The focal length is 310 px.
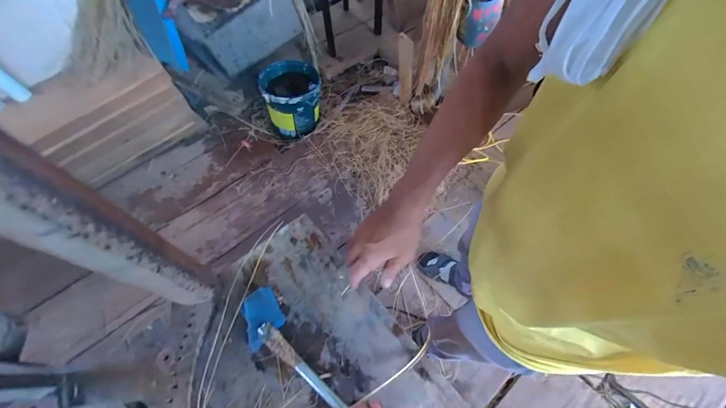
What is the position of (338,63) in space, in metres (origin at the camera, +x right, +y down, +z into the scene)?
(-0.140, -0.813, 1.789)

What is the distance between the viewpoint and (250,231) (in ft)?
4.460

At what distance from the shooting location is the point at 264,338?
1.653 feet

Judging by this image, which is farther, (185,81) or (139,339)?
(185,81)

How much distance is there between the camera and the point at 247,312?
53.1cm

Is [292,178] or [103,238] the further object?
[292,178]

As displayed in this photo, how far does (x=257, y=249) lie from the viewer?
637mm

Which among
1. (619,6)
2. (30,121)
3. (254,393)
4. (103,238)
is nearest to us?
(619,6)

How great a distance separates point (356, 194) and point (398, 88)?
682 millimetres

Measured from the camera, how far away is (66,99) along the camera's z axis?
1.421 meters

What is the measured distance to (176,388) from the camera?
0.486 m

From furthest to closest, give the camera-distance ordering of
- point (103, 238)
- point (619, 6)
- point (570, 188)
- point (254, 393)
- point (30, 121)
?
point (30, 121), point (254, 393), point (103, 238), point (570, 188), point (619, 6)

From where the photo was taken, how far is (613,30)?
17.4 cm

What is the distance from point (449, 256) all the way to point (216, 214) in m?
1.040

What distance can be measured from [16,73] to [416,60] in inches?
78.39

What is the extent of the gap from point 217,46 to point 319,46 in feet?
2.133

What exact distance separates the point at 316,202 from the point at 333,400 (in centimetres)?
100.1

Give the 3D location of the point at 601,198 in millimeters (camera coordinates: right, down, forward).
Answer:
(175, -4, 228)

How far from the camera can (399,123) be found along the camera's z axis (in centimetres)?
156.4

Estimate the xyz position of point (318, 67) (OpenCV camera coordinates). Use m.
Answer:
(-0.244, -0.757, 1.714)

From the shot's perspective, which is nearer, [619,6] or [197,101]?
[619,6]

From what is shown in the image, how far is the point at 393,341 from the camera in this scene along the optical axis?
0.559m

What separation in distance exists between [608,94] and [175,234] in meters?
1.564
